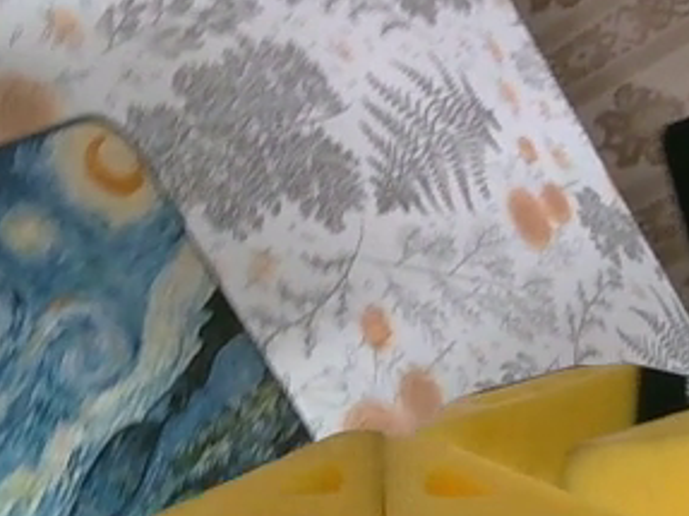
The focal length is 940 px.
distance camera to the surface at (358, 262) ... 45.1 centimetres
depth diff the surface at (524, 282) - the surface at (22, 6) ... 17.4 centimetres
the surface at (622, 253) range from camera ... 64.3 centimetres
